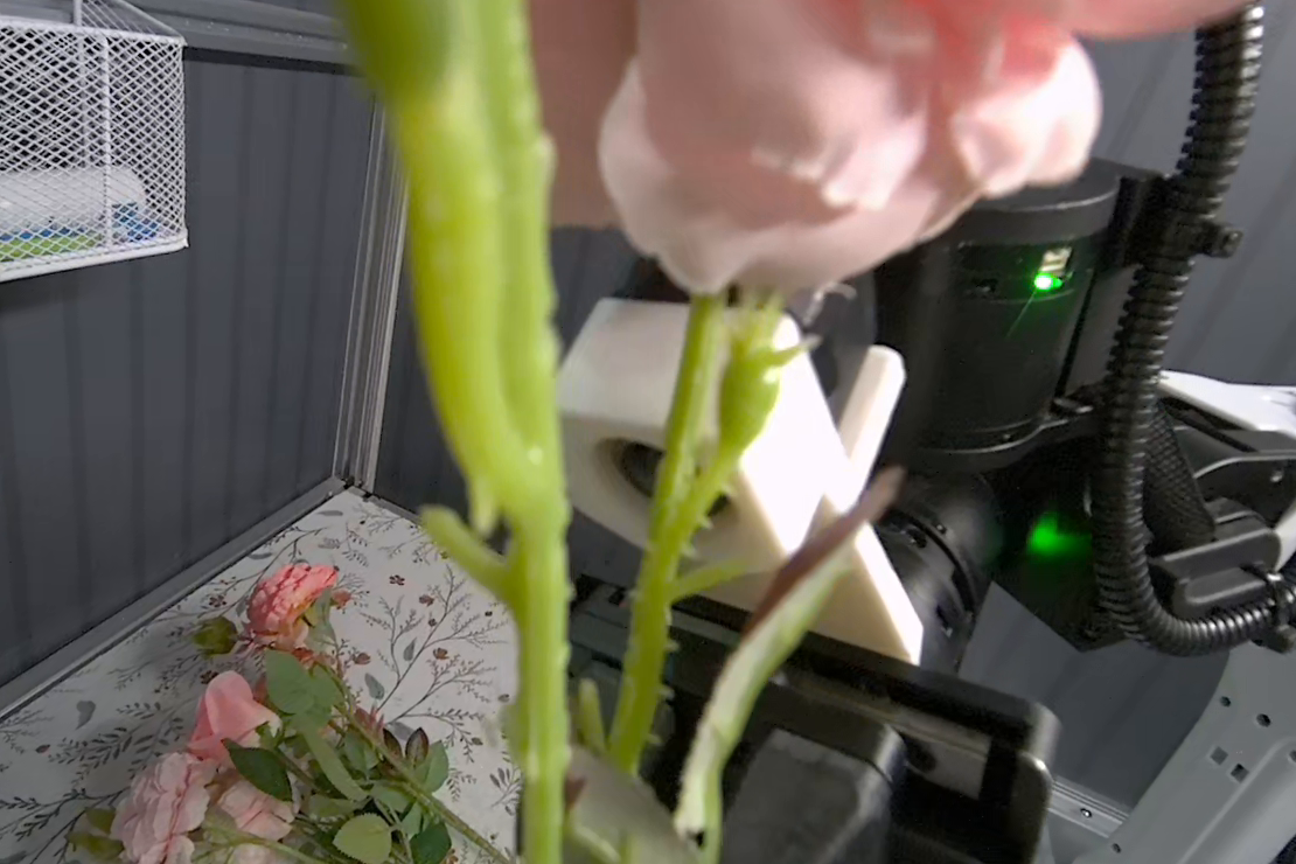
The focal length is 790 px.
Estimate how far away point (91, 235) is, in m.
0.424
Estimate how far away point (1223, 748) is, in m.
0.426
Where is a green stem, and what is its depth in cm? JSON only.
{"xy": [678, 517], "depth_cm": 9.3}
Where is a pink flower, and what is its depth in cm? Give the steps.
Location: (165, 805)
Edge pixels: (116, 809), (199, 825)
Apparent size = sqrt((199 - 116)^2 + (825 - 809)^2) = 85 px
Physical size: about 5.1 cm
Distance = focal length * physical size / apparent size = 790 * 5.1 / 85 = 47.4 cm
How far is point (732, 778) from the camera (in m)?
0.141
